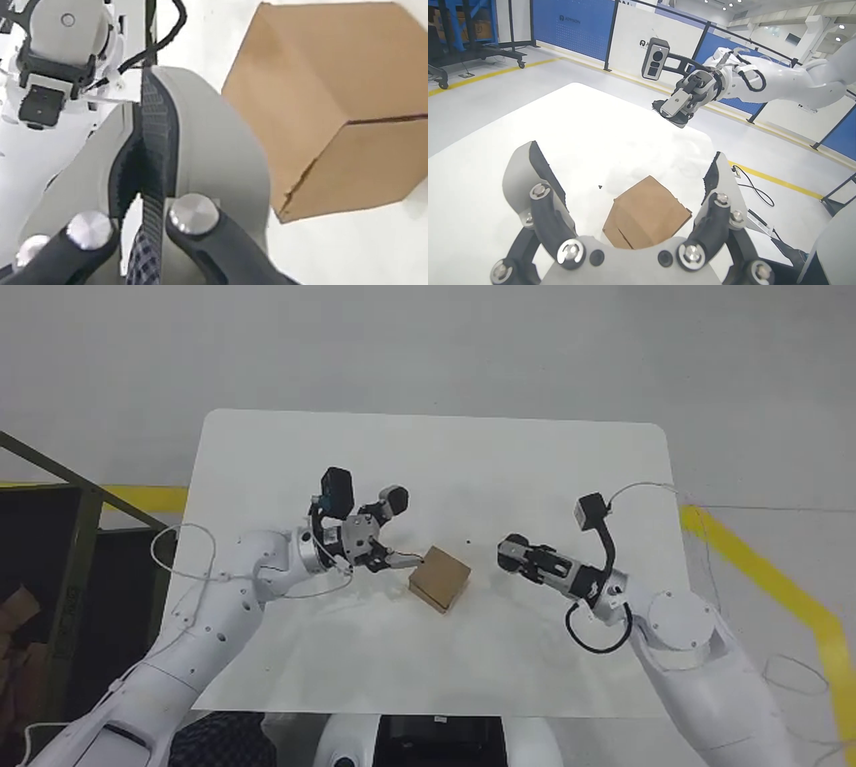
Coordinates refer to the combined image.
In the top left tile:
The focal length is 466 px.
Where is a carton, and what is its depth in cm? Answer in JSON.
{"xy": [359, 102], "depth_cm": 18.8}
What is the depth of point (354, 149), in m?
0.196
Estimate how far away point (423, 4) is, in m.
0.234
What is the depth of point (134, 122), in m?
0.112
